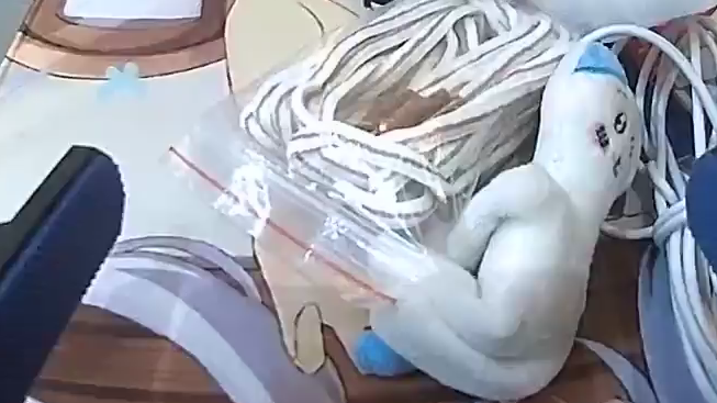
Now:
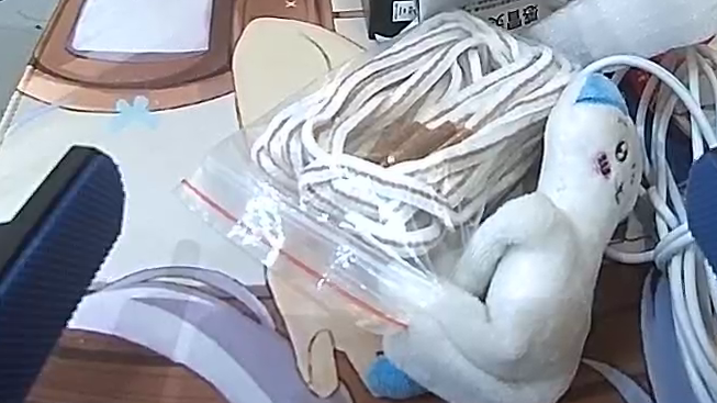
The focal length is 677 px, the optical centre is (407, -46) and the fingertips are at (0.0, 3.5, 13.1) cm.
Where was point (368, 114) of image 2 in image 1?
[360, 81]
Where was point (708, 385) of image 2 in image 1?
[706, 368]
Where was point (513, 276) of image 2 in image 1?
[506, 251]
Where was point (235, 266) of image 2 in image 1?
[221, 236]
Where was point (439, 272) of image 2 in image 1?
[430, 245]
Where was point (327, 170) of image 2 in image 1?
[317, 138]
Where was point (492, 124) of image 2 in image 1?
[487, 93]
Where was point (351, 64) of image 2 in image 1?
[344, 29]
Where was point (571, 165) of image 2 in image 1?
[568, 136]
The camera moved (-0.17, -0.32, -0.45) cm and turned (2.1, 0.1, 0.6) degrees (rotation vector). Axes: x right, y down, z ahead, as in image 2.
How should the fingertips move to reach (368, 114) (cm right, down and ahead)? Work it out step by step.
Match in image 1: (360, 81)
Lens distortion: small
With the camera's turn undone = (360, 81) rotated by (-2.1, -0.1, -0.6) degrees = (360, 107)
Disparity in x = 360 - 368 = -8 px, too small to triangulate
Depth by eye ≈ 17.3 cm
Right of the camera = (x - centre x) · depth / focal length = (368 - 407) · 17.3 / 677 = -1.0 cm
Down from the camera = (y - centre y) · depth / focal length = (114 - (-46)) · 17.3 / 677 = 4.1 cm
From the fingertips = (right, down, depth) - fingertips = (-1.0, 4.1, 17.3) - (0.0, 3.5, 13.1) = (-1.0, 0.6, 4.2) cm
Would closing now pinch that exact spot? no
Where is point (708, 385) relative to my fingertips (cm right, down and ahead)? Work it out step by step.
Match in image 1: (706, 368)
Lens distortion: too large to triangulate
Depth by eye ≈ 11.6 cm
Right of the camera ≈ 6.7 cm
Down from the camera ≈ 9.5 cm
From the fingertips = (right, down, depth) - fingertips = (6.7, 9.5, 11.6) - (0.0, 3.5, 13.1) = (6.7, 6.0, -1.5) cm
Would closing now pinch that exact spot? no
